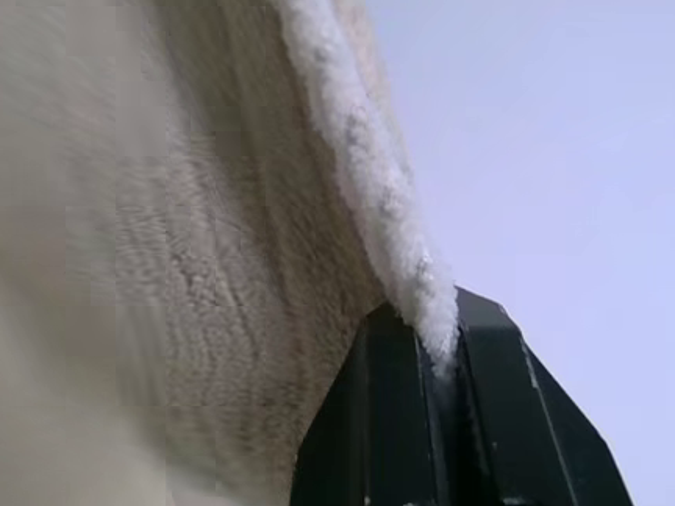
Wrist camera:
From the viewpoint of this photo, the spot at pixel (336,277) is 4 inches away.
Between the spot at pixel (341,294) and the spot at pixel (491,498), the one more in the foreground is the spot at pixel (491,498).
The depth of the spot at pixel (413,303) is 3 inches.
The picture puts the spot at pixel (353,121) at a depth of 3 inches.
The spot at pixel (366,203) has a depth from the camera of 3 inches.
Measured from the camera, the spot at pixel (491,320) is 3 inches away.
